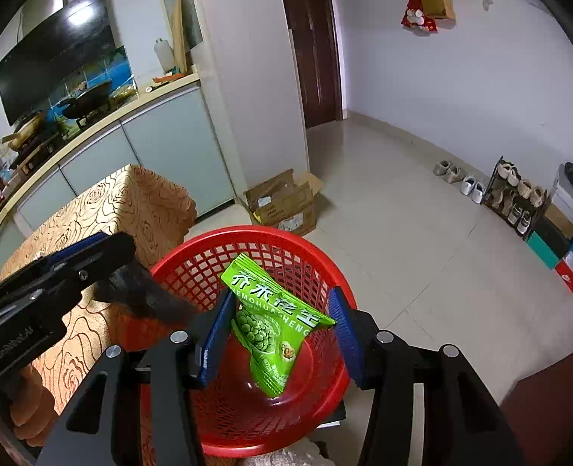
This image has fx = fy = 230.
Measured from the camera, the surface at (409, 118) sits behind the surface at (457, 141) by 27 cm.
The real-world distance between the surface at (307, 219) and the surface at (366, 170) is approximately 64 cm.
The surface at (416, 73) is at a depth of 118 cm.
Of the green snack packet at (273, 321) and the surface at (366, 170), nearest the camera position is the green snack packet at (273, 321).
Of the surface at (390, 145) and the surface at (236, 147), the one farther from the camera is the surface at (390, 145).
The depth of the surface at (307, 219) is 105 cm.
